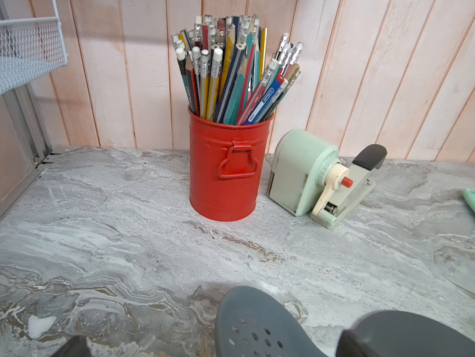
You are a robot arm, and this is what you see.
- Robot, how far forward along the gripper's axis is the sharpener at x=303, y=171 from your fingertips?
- ~206 mm
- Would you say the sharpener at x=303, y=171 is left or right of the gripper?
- Right
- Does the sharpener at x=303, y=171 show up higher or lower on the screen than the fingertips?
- Higher
